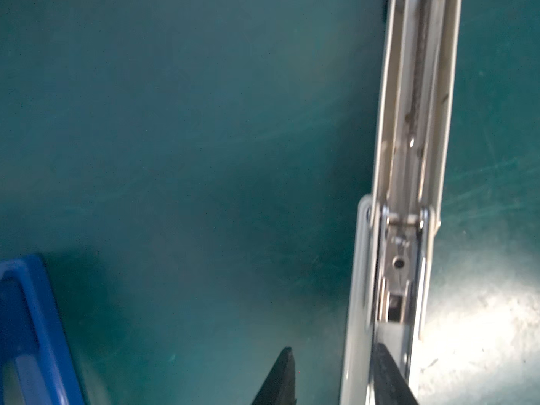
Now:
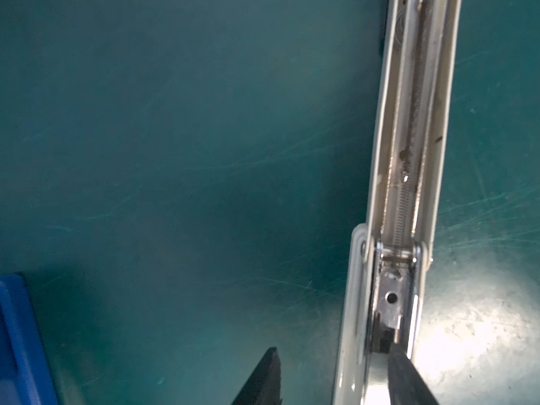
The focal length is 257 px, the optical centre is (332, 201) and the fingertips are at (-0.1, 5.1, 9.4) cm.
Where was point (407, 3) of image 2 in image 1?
out of view
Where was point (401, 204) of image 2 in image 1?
[407, 169]
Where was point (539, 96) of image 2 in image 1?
out of view
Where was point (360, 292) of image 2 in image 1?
[367, 259]
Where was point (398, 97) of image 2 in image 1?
[402, 57]
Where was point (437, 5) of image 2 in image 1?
out of view
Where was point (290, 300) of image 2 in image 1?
[297, 275]
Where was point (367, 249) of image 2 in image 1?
[373, 215]
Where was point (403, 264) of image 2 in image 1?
[410, 229]
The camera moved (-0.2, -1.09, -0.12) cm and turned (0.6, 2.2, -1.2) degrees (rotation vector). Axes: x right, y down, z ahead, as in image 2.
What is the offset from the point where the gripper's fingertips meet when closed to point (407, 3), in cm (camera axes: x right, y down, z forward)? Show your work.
Match in image 1: out of view, so can't triangulate
Depth by eye ≈ 10.2 cm
Right of the camera ≈ 3.0 cm
Down from the camera ≈ -7.4 cm
From the fingertips = (right, down, depth) − fingertips = (3.0, -7.4, 10.2) − (-0.1, 5.1, 9.4) = (3.1, -12.5, 0.8) cm
If I closed now, would that point be between the fingertips? no
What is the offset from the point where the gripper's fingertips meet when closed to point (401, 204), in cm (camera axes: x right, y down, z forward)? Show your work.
Match in image 1: (407, 169)
Lens distortion: small
Without the rotation = (407, 169) rotated by (-0.6, -2.2, 1.2) degrees = (397, 174)
Shift in y = 174 − 204 = -30 px
Pixels from centre = 174 − 201 = -27 px
Depth = (focal length × move down − pixels from centre × move ahead) / shift = (257 × (-1.09) − (-27) × (-0.12)) / (-30) = (-280.13 − 3.24) / (-30) = -283.37 / (-30) = 9.4 cm
Right of the camera = (x − centre x) × depth / focal length = (401 − 332) × 9.4 / 257 = 2.5 cm
Down from the camera = (y − centre y) × depth / focal length = (204 − 201) × 9.4 / 257 = 0.1 cm
From the fingertips = (right, down, depth) − fingertips = (2.5, 0.1, 9.4) − (-0.1, 5.1, 9.4) = (2.6, -5.0, 0.0) cm
If I closed now, would that point be between the fingertips? no
